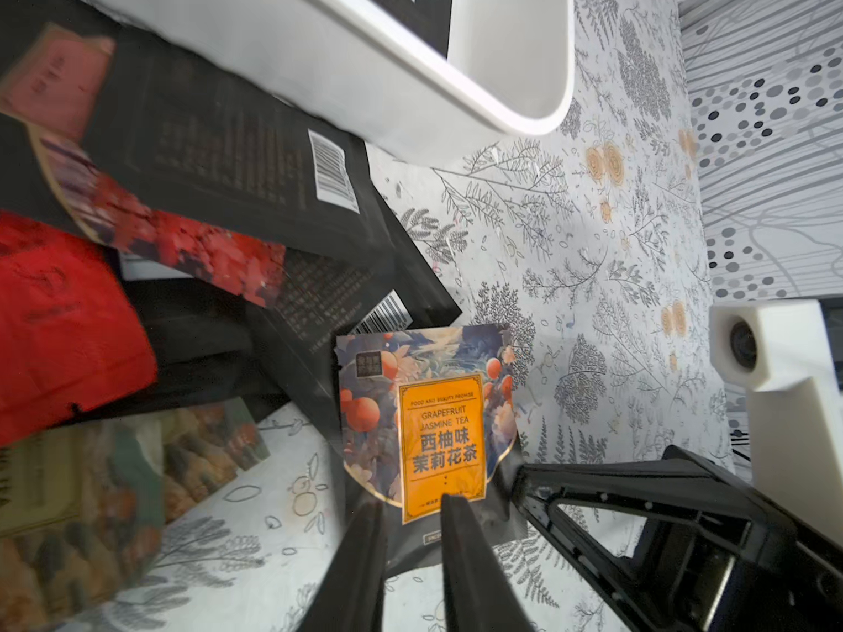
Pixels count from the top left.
Relative to the camera, the red sachet at (9, 338) sits at a depth of 7.2 cm.
The arm's lateral step to align the jaws with the red sachet at (9, 338) is 7.7 cm to the left.
The end-effector-frame vertical offset from the gripper line to the red sachet at (9, 338) comes out to 5.0 cm up.
